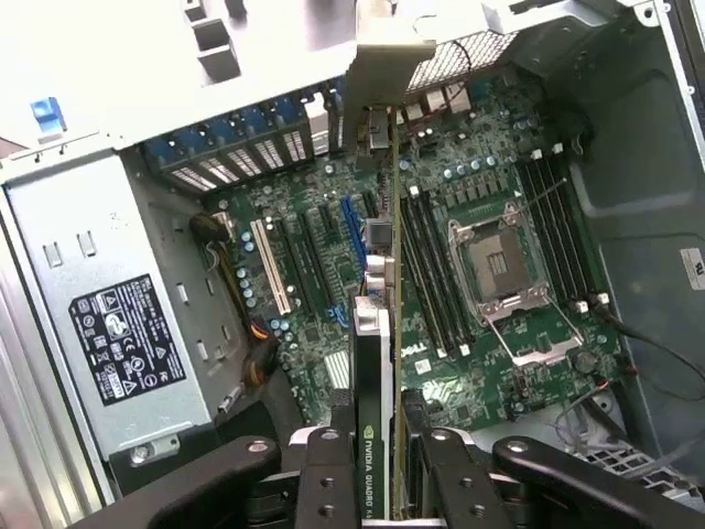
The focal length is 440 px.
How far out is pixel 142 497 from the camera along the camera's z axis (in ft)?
0.263

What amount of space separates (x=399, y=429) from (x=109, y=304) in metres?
0.193

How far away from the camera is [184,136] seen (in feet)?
0.883

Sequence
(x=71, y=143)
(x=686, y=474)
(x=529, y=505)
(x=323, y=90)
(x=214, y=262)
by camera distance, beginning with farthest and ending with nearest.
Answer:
(x=686, y=474), (x=214, y=262), (x=323, y=90), (x=71, y=143), (x=529, y=505)

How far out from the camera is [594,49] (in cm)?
30.2

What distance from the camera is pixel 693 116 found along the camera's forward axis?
25.4 cm

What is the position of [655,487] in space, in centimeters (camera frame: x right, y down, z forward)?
(25.0, 17.8, 35.2)

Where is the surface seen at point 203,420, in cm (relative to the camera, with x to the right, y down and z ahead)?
(-8.6, 8.7, 25.1)

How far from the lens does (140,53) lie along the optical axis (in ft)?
1.326

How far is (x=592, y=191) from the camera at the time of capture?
1.270ft

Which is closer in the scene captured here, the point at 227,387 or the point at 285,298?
the point at 227,387

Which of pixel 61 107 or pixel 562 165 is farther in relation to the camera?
pixel 562 165

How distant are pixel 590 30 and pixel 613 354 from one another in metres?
0.287

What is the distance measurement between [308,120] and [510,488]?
0.252 metres

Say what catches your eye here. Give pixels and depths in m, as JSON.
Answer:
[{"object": "motherboard", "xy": [463, 369], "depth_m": 0.403}]

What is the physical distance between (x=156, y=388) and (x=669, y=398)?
15.95 inches

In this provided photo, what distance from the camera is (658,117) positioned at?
282mm

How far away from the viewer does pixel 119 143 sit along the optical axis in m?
0.241
